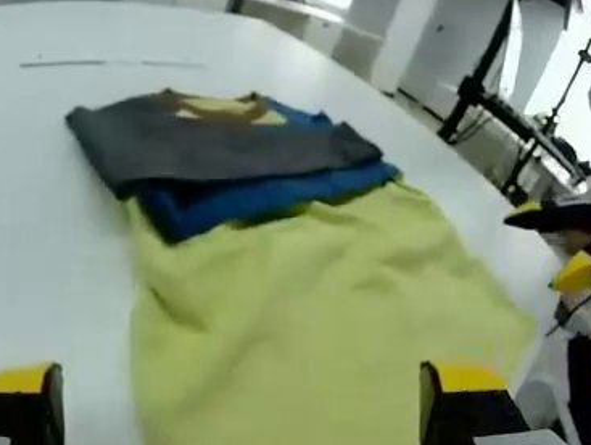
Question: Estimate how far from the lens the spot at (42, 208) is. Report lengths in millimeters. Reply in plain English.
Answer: The distance between the lens and the spot at (42, 208) is 181 mm.

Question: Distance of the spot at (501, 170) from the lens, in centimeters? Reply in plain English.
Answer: The camera is separated from the spot at (501, 170) by 185.0 cm.

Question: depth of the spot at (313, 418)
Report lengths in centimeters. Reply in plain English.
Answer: The z-distance from the camera to the spot at (313, 418) is 15.7 cm.

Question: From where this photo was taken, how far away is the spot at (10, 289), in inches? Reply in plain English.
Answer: In this image, the depth of the spot at (10, 289) is roughly 5.3 in.

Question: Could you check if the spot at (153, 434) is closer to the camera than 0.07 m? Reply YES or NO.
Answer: NO

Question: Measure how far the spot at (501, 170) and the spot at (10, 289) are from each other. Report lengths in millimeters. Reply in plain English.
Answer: The 3D distance between the spot at (501, 170) and the spot at (10, 289) comes to 2280 mm.

